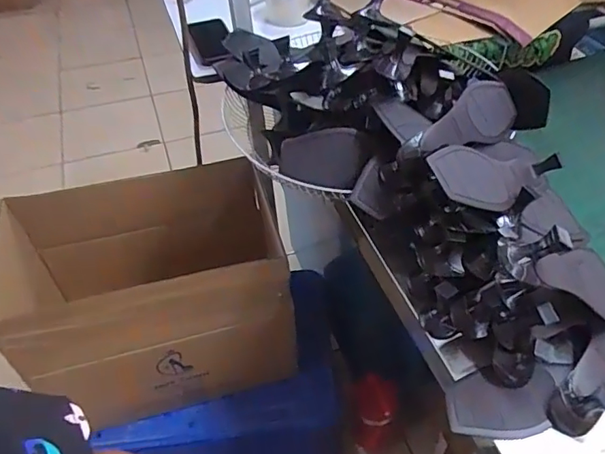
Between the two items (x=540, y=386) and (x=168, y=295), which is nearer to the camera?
(x=540, y=386)

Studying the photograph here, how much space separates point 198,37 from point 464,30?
59.5 cm

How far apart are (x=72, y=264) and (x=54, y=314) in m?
0.331

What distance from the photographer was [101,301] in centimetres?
78.8

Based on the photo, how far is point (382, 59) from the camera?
23.91 inches

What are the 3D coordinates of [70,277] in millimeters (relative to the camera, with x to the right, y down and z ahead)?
(-479, 104, 1100)

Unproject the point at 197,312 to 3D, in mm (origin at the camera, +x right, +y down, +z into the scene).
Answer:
(-171, 139, 849)

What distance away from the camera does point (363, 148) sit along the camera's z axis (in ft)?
2.047

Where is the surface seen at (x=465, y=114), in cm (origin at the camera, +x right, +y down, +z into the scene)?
(19.6, -13.6, 60.1)

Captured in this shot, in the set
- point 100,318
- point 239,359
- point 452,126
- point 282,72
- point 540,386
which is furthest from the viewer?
point 239,359

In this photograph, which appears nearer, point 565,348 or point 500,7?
point 565,348

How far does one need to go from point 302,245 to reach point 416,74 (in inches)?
42.04

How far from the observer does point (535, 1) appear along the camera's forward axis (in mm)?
1040

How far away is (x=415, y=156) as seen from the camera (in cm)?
54.9

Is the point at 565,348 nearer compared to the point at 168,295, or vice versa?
the point at 565,348

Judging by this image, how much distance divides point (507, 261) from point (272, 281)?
46.6 cm

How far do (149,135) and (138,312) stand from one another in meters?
1.596

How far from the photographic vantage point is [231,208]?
1.078m

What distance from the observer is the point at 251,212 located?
109.5cm

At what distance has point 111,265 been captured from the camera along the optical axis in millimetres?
1096

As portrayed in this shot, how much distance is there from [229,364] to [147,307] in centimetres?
23.6

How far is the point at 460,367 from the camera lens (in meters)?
0.521

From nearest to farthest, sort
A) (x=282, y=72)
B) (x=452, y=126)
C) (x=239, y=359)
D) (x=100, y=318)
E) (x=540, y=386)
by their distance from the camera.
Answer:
(x=540, y=386) → (x=452, y=126) → (x=282, y=72) → (x=100, y=318) → (x=239, y=359)
